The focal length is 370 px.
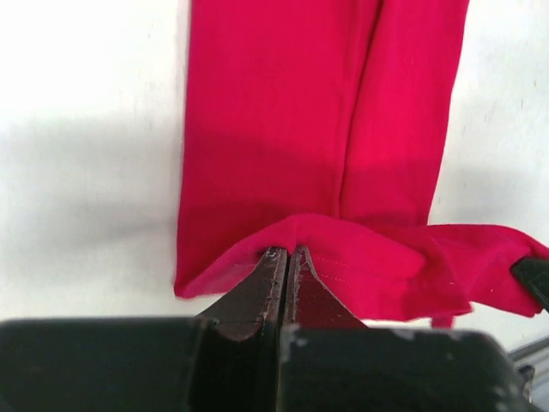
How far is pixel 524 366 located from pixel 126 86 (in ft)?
2.006

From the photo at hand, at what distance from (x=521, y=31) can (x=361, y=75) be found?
0.216 m

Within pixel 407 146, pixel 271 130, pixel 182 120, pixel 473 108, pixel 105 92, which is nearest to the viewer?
pixel 105 92

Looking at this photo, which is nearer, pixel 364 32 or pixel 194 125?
pixel 194 125

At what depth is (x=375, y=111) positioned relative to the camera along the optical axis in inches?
10.63

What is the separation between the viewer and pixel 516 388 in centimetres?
2.9

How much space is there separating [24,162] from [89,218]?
0.038m

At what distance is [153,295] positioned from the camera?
223 millimetres

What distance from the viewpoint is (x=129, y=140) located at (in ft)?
0.655

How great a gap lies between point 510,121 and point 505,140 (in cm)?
2.0

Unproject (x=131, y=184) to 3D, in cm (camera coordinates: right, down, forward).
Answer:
(-7.6, -1.1, 20.5)

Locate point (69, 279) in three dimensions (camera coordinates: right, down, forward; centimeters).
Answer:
(-10.6, 3.8, 20.0)

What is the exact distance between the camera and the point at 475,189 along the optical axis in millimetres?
365

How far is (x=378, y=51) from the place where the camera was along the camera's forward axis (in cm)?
26.0

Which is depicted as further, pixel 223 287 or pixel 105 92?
pixel 223 287

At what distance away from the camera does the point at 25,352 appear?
0.110 feet

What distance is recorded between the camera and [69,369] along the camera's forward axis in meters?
0.032
